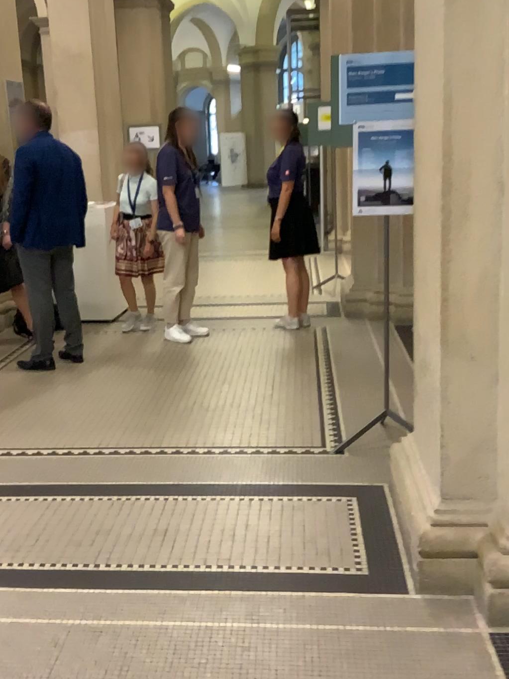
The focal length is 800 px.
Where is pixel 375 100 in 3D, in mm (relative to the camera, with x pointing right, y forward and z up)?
(540, 3531, 1066)

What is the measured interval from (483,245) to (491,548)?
0.94 meters

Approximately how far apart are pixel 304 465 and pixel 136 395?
1.40 m

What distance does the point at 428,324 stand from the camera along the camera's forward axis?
2.60 m

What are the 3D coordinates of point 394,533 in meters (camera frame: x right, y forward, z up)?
(0.50, 2.93, -0.69)

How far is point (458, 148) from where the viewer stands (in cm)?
239

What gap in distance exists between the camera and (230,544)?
2968 mm

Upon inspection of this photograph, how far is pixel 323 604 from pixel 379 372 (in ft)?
8.18

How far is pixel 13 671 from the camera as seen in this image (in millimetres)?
2233

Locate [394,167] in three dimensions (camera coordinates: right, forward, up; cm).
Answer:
(63, 362, 78)

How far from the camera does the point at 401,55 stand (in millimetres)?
3336

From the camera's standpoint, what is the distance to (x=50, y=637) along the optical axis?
241 cm

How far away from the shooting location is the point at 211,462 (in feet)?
12.1

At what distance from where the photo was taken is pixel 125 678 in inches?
87.4

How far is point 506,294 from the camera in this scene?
2348 millimetres

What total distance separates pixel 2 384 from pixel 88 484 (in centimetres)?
164
